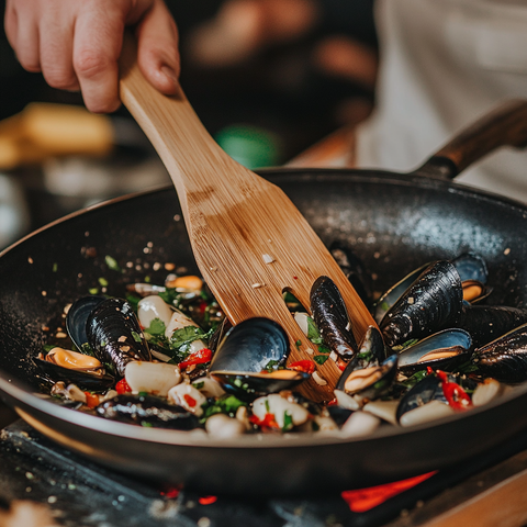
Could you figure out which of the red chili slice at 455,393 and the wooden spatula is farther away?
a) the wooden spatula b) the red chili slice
a
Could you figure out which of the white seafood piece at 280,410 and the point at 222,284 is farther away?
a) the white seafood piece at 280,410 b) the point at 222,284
b
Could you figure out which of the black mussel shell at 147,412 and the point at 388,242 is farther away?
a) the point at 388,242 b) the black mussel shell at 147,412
a
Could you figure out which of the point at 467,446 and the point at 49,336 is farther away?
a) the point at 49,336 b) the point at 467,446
a
